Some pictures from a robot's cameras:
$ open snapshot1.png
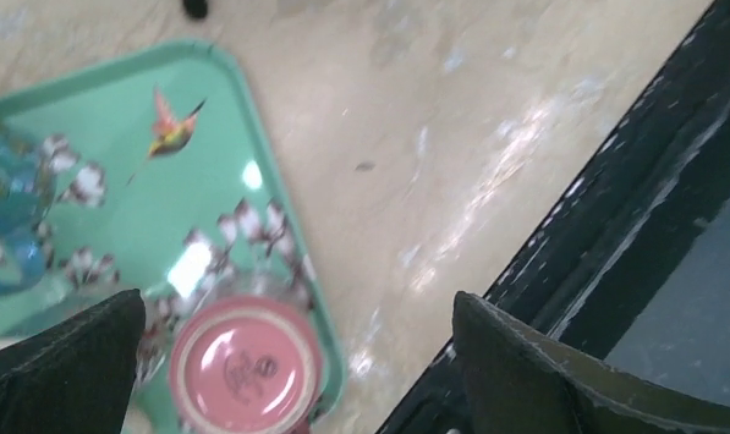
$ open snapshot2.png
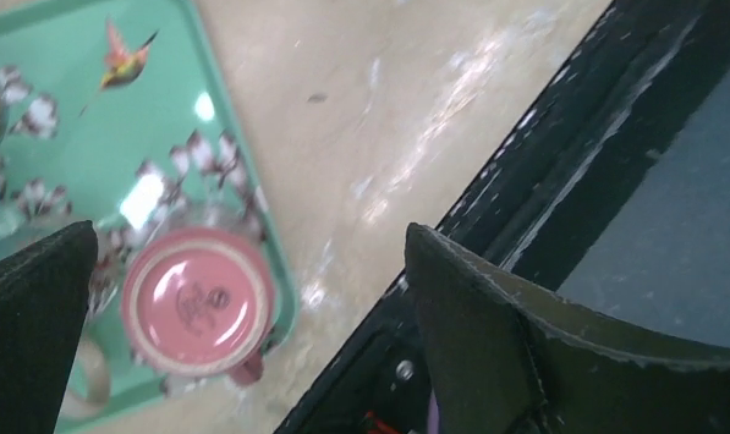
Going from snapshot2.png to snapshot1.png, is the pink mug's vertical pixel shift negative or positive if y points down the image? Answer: Positive
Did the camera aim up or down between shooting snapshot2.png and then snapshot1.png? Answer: Up
